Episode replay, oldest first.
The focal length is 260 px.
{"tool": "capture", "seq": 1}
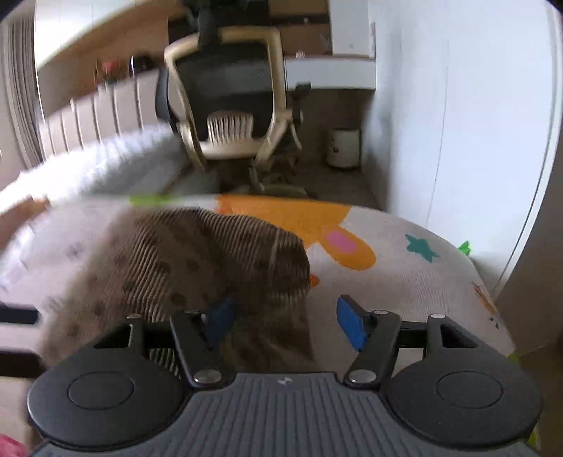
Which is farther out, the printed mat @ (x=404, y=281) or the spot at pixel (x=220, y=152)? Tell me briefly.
Probably the spot at pixel (x=220, y=152).
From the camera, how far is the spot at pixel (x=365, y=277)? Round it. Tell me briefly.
About 23 cm from the camera.
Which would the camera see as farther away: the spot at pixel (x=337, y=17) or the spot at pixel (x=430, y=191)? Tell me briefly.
The spot at pixel (x=337, y=17).
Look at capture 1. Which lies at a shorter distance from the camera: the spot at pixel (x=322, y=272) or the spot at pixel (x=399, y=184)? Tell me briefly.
The nearer one is the spot at pixel (x=322, y=272).
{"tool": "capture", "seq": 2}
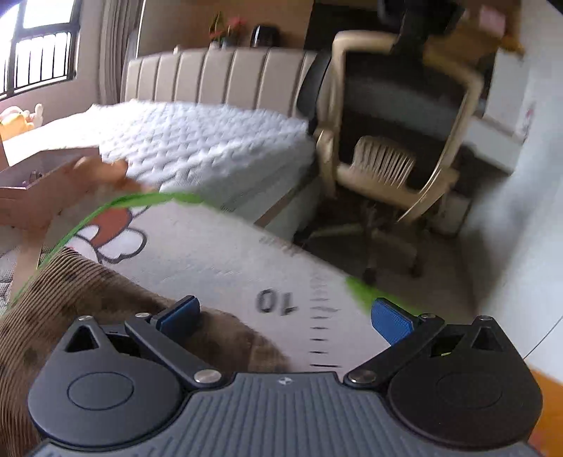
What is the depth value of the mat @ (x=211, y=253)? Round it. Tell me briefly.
I'd say 23 cm.
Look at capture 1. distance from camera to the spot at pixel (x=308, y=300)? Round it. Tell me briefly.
Somewhere near 21 cm.
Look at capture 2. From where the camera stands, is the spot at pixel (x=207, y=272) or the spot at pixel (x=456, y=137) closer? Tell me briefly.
The spot at pixel (x=207, y=272) is nearer.
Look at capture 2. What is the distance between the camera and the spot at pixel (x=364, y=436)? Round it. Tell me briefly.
The camera is 4 cm from the spot at pixel (x=364, y=436).
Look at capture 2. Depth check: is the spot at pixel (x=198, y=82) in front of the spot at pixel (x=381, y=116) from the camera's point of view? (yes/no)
no
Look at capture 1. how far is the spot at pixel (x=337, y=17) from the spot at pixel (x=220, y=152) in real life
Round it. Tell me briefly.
Roughly 108 cm.
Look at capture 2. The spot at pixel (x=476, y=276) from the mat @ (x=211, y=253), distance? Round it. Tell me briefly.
I'd say 137 cm.
